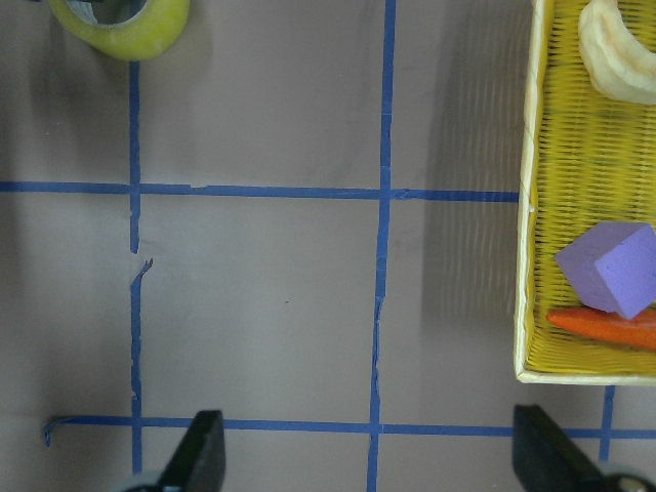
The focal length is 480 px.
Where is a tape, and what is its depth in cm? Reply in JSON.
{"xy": [139, 38], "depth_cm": 41.8}
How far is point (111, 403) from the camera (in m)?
0.49
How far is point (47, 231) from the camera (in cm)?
47.5
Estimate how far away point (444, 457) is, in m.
0.49
